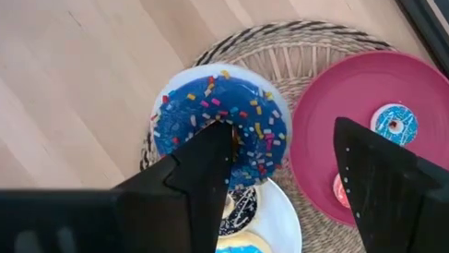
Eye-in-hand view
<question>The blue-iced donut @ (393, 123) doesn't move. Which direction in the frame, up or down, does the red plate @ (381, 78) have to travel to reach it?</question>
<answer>Down.</answer>
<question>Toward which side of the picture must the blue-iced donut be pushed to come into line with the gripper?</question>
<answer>Left.</answer>
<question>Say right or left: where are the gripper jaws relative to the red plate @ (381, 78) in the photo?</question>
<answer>Left.</answer>
